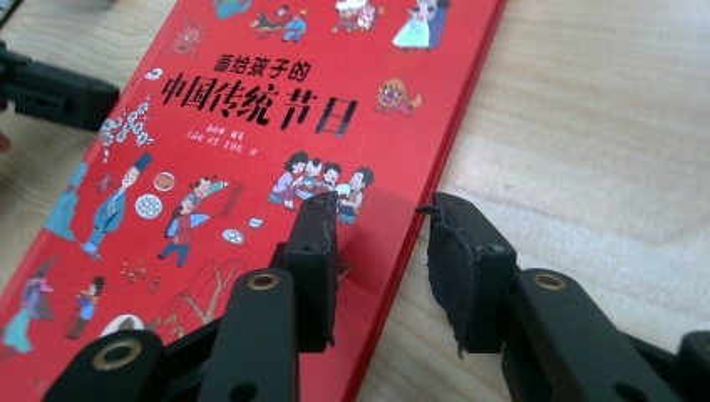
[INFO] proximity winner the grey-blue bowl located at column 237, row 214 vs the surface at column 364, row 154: not found
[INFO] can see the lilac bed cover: no
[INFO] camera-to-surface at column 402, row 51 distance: 4.6 inches
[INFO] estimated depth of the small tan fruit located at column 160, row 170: no small tan fruit visible
